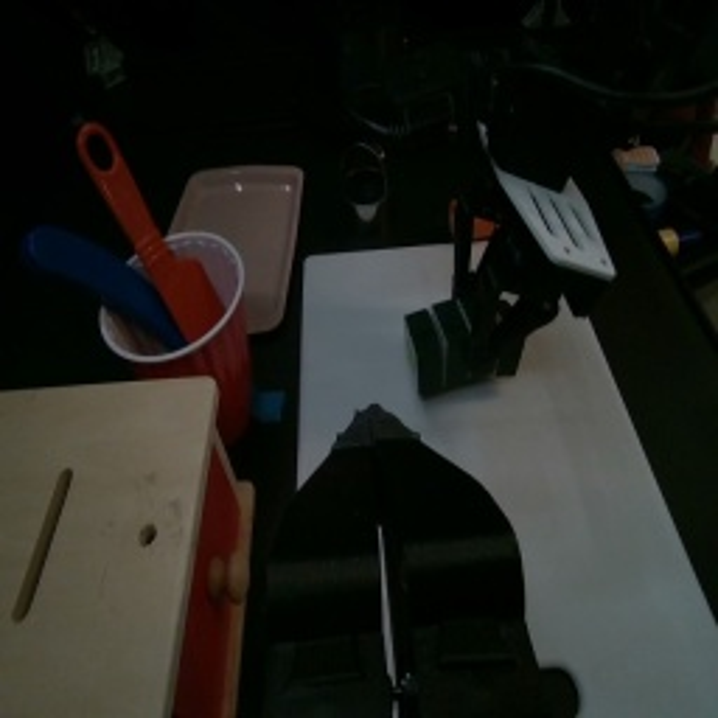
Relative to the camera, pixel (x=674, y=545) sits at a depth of 30.6 cm.
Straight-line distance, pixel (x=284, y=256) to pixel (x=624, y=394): 34.3 cm.
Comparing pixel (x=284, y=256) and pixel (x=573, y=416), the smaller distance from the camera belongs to pixel (x=573, y=416).
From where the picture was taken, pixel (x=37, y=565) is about 20.5 cm away.
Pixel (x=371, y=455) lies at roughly 11.9 cm from the camera.
